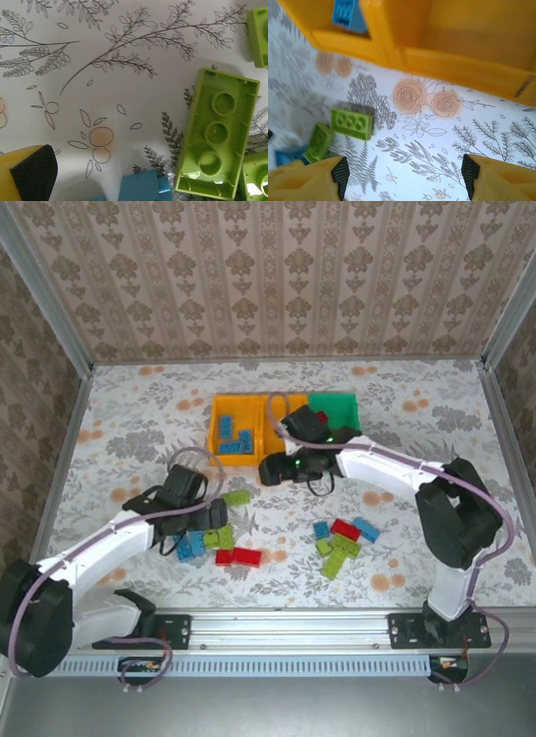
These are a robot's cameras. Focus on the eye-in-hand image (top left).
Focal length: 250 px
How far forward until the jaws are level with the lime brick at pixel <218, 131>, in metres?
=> Roughly 0.032 m ahead of the tips.
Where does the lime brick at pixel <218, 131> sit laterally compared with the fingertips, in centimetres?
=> It's 2.4 cm right.
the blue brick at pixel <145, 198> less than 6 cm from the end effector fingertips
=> Yes
